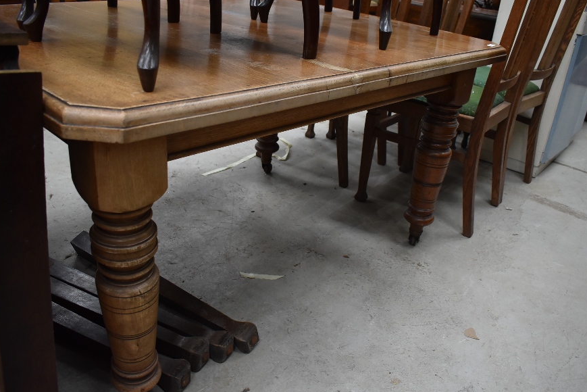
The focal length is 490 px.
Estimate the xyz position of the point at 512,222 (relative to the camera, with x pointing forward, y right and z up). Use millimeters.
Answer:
(2161, 968, -118)

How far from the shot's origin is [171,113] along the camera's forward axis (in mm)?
761

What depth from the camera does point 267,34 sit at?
139 centimetres

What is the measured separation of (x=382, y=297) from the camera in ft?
5.26

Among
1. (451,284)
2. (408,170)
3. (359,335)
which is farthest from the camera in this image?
(408,170)

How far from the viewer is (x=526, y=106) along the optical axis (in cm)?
225

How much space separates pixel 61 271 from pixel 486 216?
5.62 ft

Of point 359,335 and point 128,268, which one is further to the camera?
point 359,335

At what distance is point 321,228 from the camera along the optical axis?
6.45ft

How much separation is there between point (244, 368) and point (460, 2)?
1.72 metres

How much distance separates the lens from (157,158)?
84cm

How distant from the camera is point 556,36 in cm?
214

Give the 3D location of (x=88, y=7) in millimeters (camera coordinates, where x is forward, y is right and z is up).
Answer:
(1518, -628, 578)

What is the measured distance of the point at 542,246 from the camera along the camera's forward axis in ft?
6.53

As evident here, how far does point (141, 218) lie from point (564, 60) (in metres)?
2.32

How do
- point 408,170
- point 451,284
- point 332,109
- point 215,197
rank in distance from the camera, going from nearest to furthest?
point 332,109 < point 451,284 < point 215,197 < point 408,170

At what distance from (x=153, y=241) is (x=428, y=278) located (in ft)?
3.61

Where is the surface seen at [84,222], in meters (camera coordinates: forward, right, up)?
(1.86, -0.78, -0.10)

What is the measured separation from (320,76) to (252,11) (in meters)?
0.74

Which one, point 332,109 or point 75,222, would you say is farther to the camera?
point 75,222

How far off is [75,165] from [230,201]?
128 cm

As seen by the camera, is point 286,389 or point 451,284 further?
point 451,284

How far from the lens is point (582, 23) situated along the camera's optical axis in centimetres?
231
